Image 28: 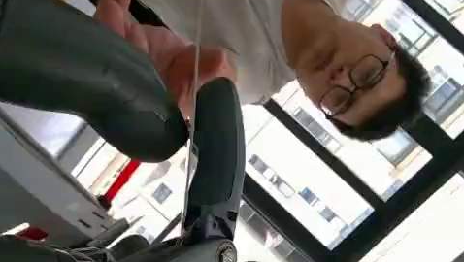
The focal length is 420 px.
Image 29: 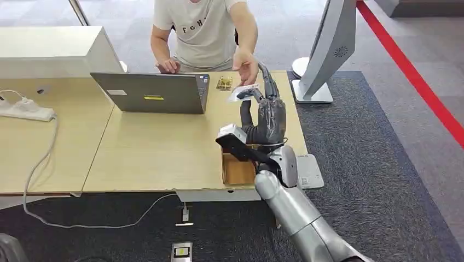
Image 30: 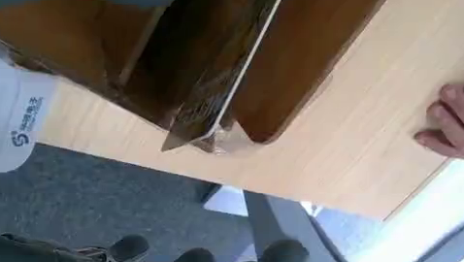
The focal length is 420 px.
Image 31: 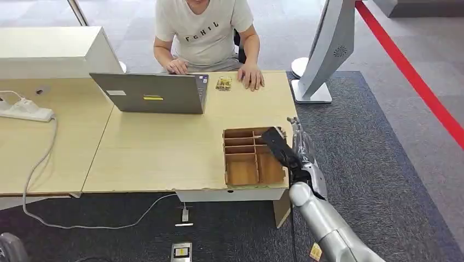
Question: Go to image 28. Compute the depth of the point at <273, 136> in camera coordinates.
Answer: Somewhere near 3.70 m.

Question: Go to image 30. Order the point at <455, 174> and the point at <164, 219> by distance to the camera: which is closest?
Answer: It's the point at <164, 219>.

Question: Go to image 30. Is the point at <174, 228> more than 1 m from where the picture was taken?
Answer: Yes

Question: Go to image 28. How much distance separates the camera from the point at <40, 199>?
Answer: Approximately 1.26 m.

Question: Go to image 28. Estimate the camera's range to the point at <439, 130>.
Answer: Roughly 3.37 m.

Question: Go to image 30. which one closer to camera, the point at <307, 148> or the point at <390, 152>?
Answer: The nearer one is the point at <307, 148>.

